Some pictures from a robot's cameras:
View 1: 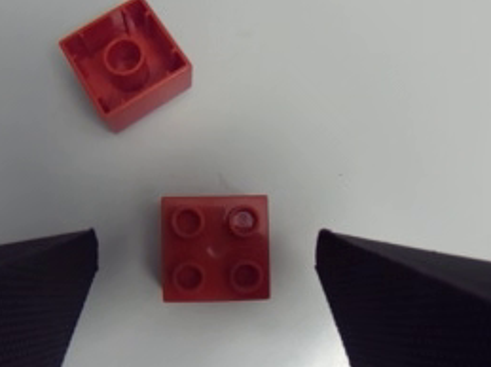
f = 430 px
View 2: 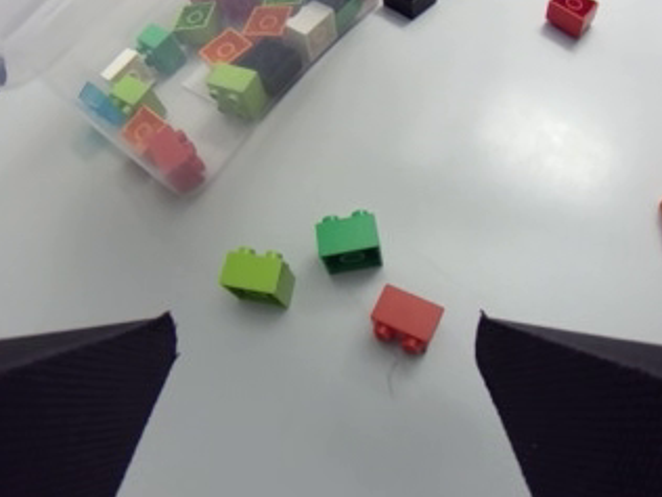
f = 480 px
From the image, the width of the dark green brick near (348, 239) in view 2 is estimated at 3.2 cm.
